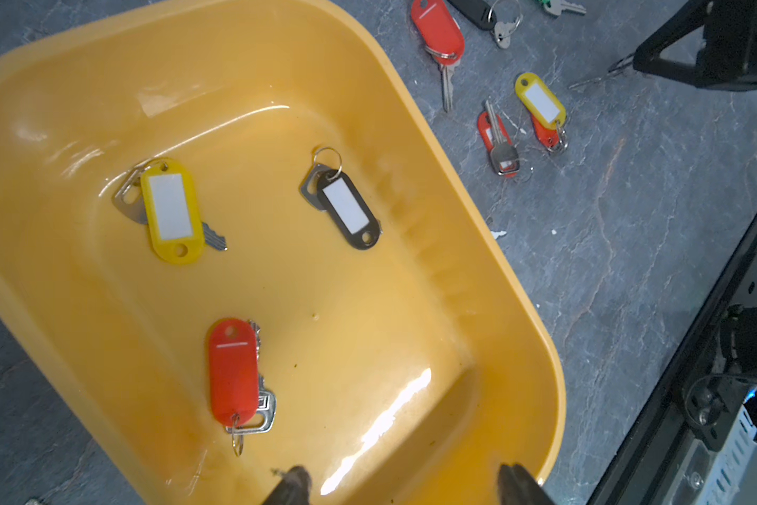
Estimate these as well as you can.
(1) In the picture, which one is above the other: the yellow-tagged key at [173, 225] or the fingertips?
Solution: The yellow-tagged key at [173, 225]
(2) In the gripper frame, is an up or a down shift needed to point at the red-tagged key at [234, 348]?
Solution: Down
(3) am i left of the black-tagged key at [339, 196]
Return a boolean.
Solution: False
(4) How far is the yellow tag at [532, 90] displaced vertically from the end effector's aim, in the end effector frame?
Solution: 8.6 cm up
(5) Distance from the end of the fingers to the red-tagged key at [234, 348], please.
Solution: Roughly 12.0 cm
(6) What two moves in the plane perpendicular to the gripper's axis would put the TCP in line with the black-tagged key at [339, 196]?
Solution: 3.8 cm left, then 3.5 cm up
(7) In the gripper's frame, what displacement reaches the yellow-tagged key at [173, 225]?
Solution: 11.3 cm left, then 3.2 cm up, then 10.3 cm forward
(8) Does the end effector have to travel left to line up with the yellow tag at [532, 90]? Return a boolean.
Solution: False
